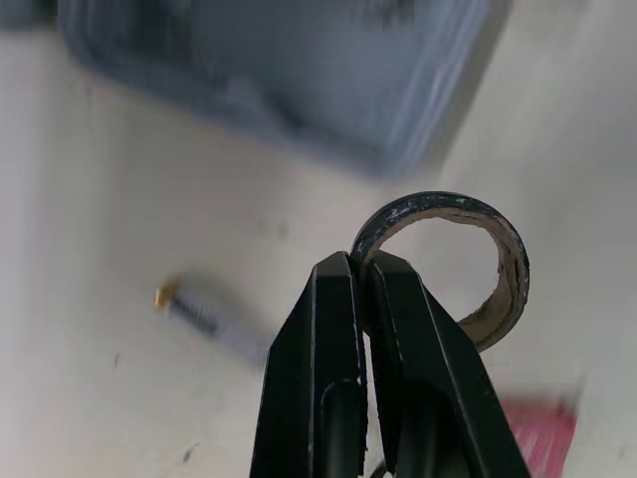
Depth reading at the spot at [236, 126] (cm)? 14.1 centimetres
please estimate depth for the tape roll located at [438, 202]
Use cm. 8.2 centimetres
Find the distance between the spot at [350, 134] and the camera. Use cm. 14.6 centimetres
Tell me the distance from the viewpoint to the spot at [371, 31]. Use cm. 13.3 centimetres
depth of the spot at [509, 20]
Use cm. 13.4 centimetres
